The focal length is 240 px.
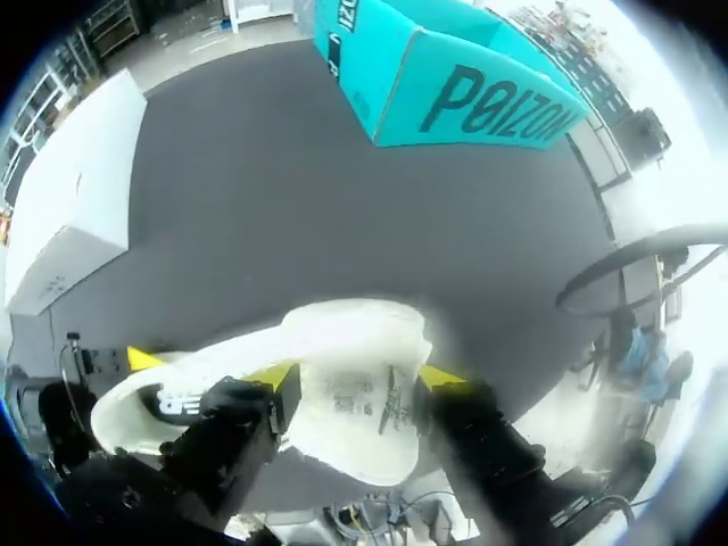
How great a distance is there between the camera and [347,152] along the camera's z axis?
24.3 centimetres

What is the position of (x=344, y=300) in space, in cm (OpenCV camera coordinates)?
(-1.1, 2.2, 20.3)

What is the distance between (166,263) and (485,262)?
35.3 cm

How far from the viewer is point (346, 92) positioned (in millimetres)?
245

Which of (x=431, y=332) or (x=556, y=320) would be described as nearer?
(x=431, y=332)

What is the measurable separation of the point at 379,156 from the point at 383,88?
0.285 ft

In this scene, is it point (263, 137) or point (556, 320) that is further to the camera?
point (556, 320)

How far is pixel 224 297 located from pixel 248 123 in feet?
0.682

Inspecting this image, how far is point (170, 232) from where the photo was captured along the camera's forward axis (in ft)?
0.648

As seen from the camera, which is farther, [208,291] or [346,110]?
[346,110]

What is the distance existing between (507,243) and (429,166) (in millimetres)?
140

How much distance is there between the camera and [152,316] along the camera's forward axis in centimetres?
18.3

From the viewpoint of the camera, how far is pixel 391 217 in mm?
240

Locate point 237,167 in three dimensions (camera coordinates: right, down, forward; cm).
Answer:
(-13.0, -11.6, 22.0)

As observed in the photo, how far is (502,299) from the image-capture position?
250 mm

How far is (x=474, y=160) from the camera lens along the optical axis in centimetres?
27.6

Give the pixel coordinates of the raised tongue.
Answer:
[362, 404]

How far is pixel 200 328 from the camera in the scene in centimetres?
19.3
